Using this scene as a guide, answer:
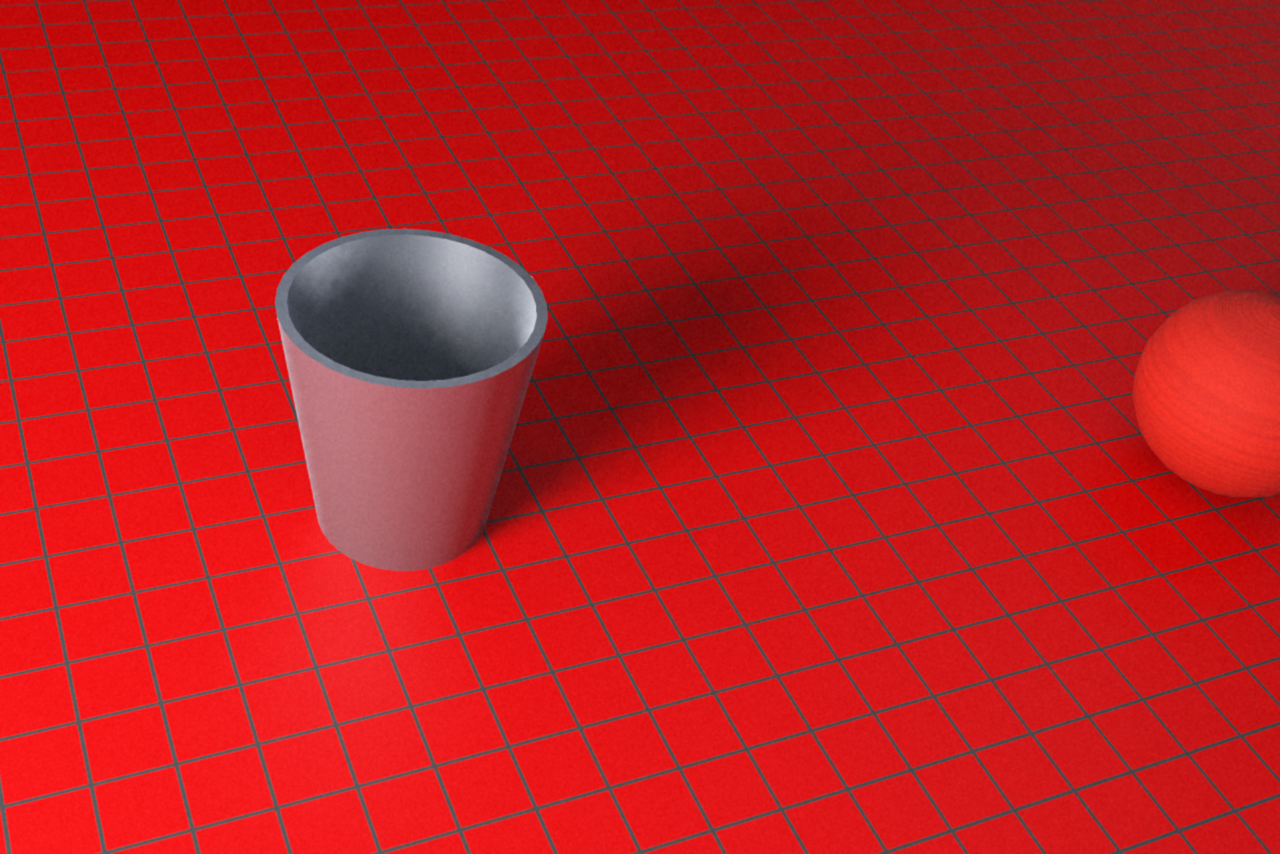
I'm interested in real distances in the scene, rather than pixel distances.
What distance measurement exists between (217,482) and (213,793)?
0.110 meters

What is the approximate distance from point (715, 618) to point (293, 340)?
0.468 ft

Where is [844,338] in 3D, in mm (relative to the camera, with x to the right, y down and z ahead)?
(74, -32, 541)

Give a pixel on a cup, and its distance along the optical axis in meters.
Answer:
[406,437], 0.381 meters

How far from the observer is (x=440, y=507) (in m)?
0.406

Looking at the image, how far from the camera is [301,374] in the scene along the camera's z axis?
0.380 m

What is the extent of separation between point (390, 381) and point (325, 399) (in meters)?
0.022

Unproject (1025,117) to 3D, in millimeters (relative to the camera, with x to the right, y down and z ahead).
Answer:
(180, -145, 698)

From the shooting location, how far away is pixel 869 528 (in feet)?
1.525

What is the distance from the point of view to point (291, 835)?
0.354 metres

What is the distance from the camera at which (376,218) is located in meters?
0.558

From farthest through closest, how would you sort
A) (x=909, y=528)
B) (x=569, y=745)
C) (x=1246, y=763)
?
(x=909, y=528) > (x=1246, y=763) > (x=569, y=745)

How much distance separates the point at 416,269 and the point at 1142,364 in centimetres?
24.1

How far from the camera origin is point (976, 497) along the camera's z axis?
48.3 centimetres

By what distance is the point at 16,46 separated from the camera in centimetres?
61.7

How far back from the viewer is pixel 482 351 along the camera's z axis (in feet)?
1.412

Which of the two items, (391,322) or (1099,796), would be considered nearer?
(1099,796)

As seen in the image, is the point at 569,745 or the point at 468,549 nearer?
the point at 569,745
